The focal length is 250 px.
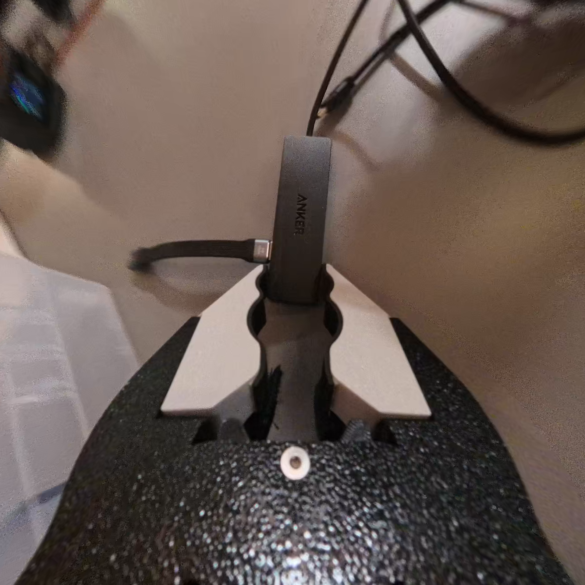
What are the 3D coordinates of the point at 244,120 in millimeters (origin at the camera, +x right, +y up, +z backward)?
(-37, 135, -192)

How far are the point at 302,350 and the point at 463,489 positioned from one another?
0.348 ft

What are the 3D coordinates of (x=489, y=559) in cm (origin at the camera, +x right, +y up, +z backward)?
(3.1, -4.2, -3.9)

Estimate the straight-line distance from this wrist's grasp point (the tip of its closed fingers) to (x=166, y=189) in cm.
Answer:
13.8

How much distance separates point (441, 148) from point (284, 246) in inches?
4.33

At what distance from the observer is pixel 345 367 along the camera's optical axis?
0.075 meters

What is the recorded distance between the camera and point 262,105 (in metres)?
0.190

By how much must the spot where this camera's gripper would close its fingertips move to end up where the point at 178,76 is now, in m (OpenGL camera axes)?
(-0.103, 0.179, -0.069)

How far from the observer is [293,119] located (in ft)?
0.589

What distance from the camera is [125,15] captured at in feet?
0.846

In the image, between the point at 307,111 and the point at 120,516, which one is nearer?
the point at 120,516

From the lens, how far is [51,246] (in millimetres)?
237

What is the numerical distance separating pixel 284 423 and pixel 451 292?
0.121 metres

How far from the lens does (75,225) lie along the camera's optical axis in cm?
23.2

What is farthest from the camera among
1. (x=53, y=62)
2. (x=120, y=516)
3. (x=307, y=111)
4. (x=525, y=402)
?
(x=53, y=62)

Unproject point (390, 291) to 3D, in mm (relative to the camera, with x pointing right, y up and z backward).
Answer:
(57, 1, -141)

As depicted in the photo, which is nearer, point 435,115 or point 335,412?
point 335,412

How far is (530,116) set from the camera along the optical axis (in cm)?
13.5

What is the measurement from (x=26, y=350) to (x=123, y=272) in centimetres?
9.2

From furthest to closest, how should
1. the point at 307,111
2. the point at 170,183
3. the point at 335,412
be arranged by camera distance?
the point at 170,183 → the point at 307,111 → the point at 335,412

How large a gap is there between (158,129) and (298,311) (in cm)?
20.9

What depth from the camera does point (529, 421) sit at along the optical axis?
0.113m

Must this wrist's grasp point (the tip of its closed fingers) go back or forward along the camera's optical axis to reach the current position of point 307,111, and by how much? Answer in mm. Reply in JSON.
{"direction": "forward", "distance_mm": 25}

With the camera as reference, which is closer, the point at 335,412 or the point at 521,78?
the point at 335,412

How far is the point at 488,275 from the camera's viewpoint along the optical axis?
5.06 inches

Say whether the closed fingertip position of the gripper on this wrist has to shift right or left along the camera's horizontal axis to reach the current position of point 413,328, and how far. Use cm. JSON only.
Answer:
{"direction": "right", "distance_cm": 6.6}

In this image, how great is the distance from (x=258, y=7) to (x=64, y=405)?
1.054 ft
